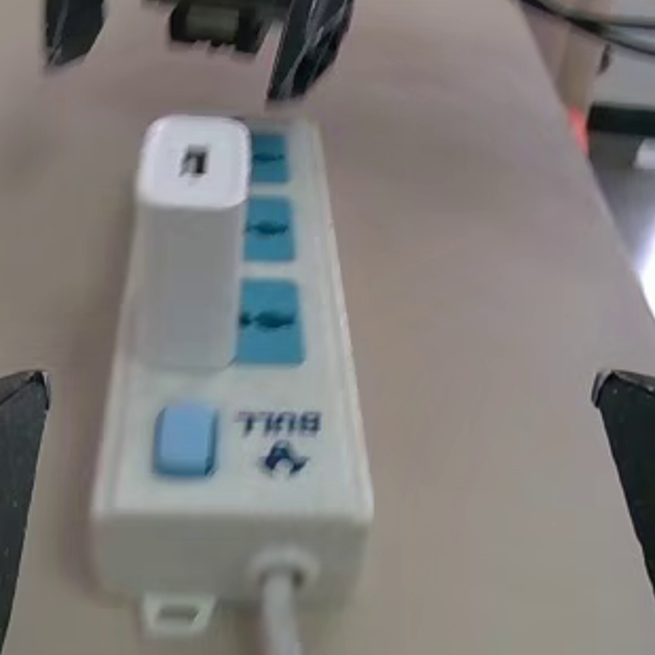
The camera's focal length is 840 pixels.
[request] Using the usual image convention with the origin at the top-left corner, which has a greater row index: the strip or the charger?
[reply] the strip
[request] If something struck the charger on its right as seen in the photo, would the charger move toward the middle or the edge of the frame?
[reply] the edge
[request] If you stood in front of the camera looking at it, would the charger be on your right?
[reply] yes
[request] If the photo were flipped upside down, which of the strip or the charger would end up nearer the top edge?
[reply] the strip
